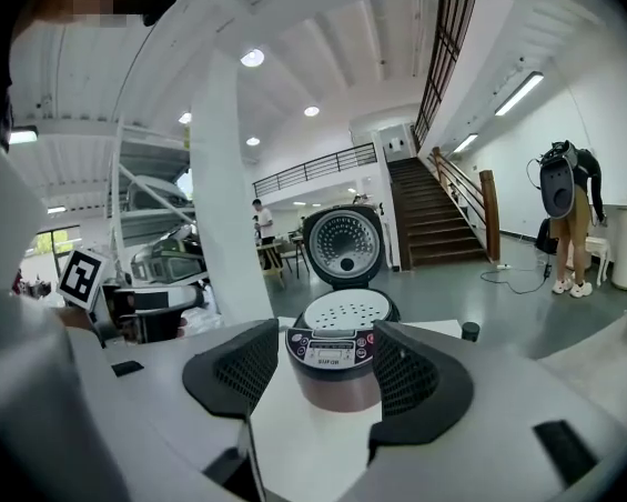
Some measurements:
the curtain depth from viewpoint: Can't see any curtain.
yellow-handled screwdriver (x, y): Yellow-handled screwdriver not found.
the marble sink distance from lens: No marble sink in view.
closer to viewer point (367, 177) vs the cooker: The cooker.
